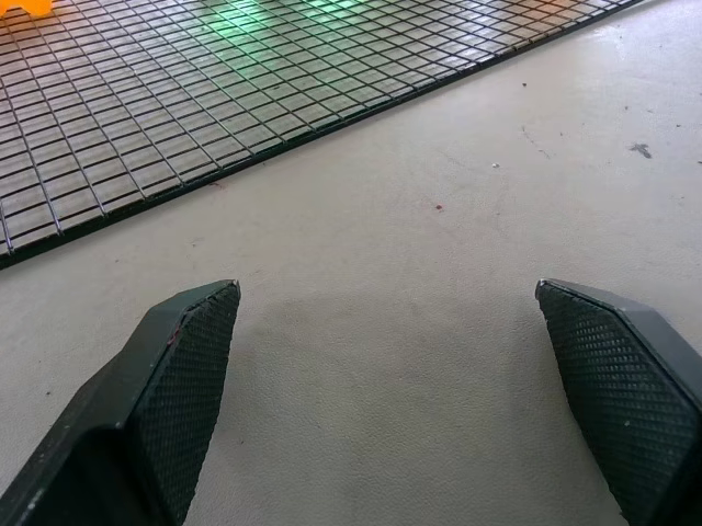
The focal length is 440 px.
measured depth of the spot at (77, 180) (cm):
15.4
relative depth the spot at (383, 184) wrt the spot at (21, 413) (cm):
5.3
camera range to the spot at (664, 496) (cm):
6.1
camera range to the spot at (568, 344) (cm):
8.6
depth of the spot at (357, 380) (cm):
10.0
